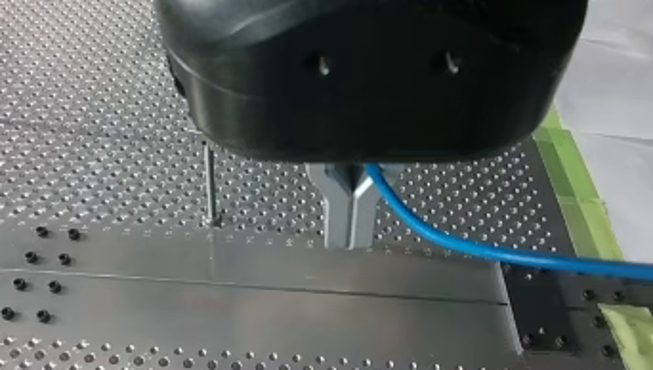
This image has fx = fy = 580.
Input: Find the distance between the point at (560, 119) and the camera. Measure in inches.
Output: 30.1 inches.
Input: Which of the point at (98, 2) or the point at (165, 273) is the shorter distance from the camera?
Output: The point at (165, 273).
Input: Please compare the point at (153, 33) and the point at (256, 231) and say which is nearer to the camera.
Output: The point at (256, 231).
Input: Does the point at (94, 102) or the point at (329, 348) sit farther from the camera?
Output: The point at (94, 102).
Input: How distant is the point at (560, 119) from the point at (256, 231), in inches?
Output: 17.1 inches.
